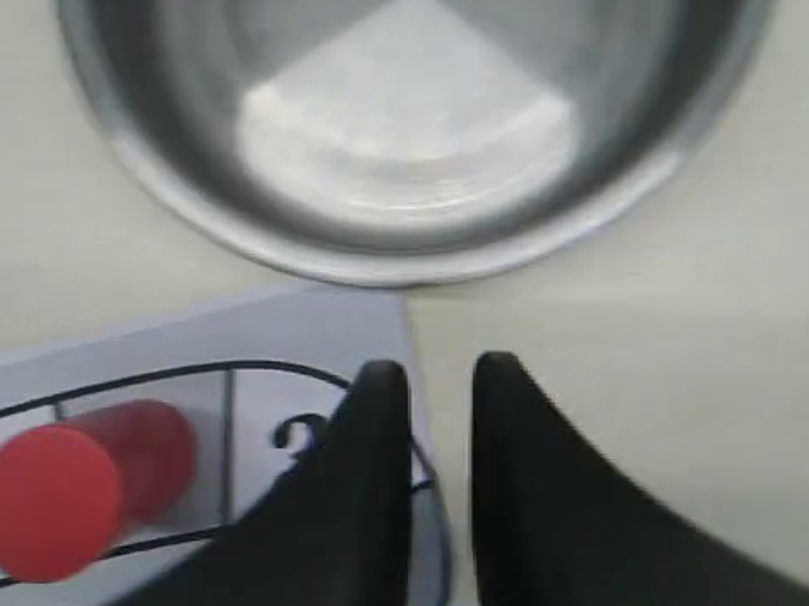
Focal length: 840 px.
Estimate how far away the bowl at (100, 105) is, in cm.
20.5
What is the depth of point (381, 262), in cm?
20.3
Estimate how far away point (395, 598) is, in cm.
9.3
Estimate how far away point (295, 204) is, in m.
0.243
